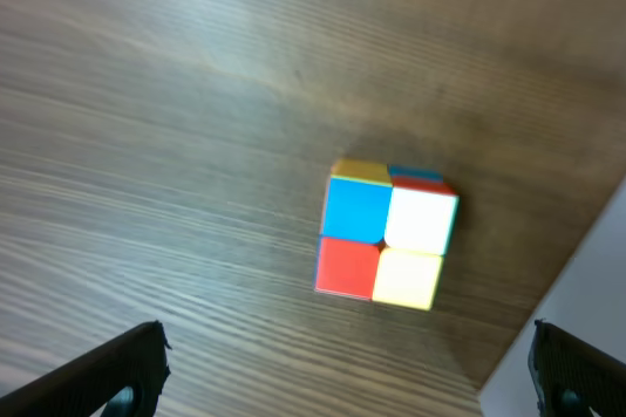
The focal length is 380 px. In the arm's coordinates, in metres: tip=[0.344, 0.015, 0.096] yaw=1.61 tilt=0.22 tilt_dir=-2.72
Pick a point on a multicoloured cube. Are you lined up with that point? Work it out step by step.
Multicoloured cube: pixel (389, 206)
Spot straight below the gripper: (360, 254)
Gap right in the picture ≈ 0.011 m
Gap up in the picture ≈ 0.020 m
Picture right, in the arm's axes = (cos(yaw), sin(yaw)) = (cos(1.61), sin(1.61)) = (-0.039, 0.999)
Picture up, in the arm's axes = (-sin(yaw), cos(yaw)) = (-0.999, -0.039)
Move = gap right × picture right + gap up × picture up = 0.011 × (-0.039, 0.999) + 0.020 × (-0.999, -0.039) = (-0.020, 0.010) m
New position = tip + move = (0.344, 0.015) + (-0.020, 0.010) = (0.324, 0.025) m
Distance to move = √((-0.020)² + 0.010²) = 0.022 m
Lined up (within 0.02 m)? 0.022 ≥ 0.02, so no
